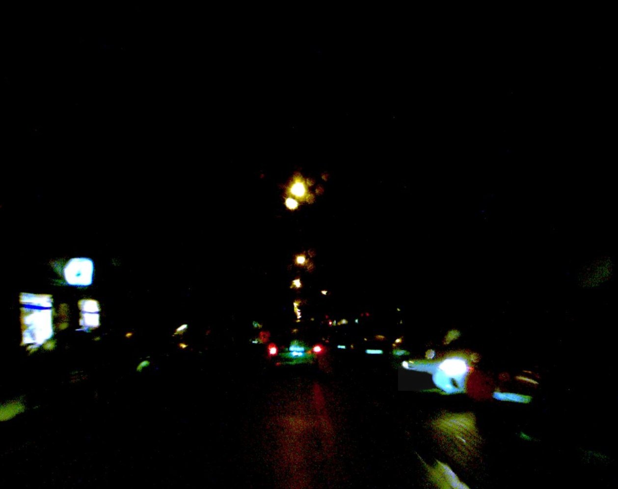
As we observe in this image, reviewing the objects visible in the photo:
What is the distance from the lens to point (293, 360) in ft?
54.0

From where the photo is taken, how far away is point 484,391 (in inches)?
275

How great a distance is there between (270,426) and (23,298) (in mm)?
10244

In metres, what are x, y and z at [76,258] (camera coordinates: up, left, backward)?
(-0.52, 8.53, -17.46)

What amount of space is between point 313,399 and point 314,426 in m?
2.91

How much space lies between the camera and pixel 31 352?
7462 millimetres

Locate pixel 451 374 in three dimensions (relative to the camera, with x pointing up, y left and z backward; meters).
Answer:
(-2.45, -2.77, -8.97)

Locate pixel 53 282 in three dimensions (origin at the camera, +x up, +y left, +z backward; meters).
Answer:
(-1.23, 8.44, -15.57)

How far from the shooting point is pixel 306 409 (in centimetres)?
884

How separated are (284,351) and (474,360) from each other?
9933 millimetres

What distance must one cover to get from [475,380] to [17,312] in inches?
487

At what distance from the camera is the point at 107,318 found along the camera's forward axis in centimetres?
1956

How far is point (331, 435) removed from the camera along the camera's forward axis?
21.5ft

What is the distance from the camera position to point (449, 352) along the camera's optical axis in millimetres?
9418

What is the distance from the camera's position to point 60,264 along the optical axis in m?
16.3

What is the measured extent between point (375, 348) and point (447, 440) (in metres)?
8.84

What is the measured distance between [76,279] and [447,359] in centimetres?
1289

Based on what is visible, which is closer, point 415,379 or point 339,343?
point 415,379

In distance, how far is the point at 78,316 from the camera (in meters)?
17.1
